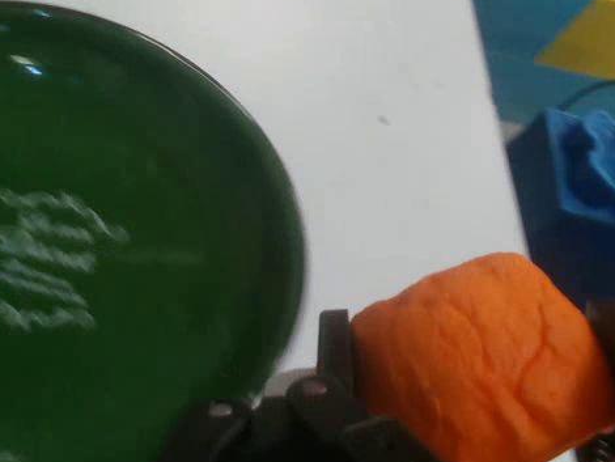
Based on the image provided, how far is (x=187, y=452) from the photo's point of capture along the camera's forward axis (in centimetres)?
11.9

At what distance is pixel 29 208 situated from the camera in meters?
0.343

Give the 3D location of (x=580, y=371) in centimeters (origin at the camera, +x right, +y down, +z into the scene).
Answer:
(5.3, 2.7, 15.5)

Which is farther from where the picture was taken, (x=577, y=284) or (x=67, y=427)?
(x=577, y=284)

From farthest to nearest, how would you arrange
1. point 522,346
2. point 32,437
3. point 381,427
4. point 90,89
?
point 90,89, point 32,437, point 522,346, point 381,427

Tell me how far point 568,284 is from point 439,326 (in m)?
0.923

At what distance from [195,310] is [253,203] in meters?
0.059

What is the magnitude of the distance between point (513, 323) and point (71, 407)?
208 millimetres

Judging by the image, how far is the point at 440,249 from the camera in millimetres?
441

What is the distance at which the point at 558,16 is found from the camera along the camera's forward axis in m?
1.183

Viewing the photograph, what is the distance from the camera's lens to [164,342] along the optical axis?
0.341 metres

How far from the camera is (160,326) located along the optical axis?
0.344 metres

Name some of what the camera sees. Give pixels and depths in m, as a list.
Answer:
- green plate [169, 288]: 0.354 m

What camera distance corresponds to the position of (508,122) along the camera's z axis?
139.1cm

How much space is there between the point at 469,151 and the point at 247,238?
180 mm

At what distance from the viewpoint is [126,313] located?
340 mm

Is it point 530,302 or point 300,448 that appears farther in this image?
point 530,302

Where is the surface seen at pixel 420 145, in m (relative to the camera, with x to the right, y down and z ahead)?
(0.068, -0.051, 0.473)
